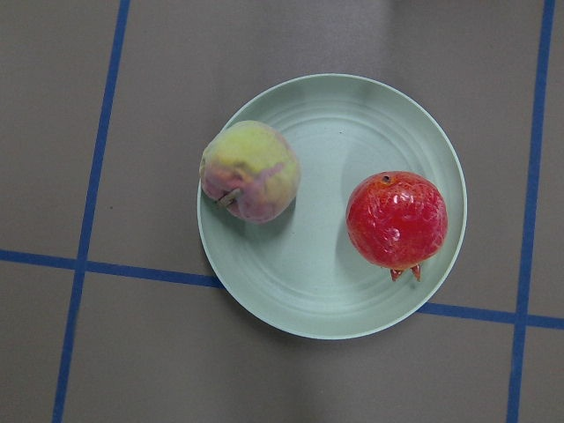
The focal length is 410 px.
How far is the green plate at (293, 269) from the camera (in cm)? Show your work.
Real span ~ 22.8 cm
Edges: (283, 329), (384, 85)
Apparent span = sqrt((384 - 283)**2 + (329 - 85)**2) = 264 px
Depth = focal length * real span / apparent span = 410 * 22.8 / 264 = 35.4 cm
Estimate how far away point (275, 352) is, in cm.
36.6
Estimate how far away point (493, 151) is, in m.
0.371
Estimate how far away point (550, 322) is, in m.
0.358
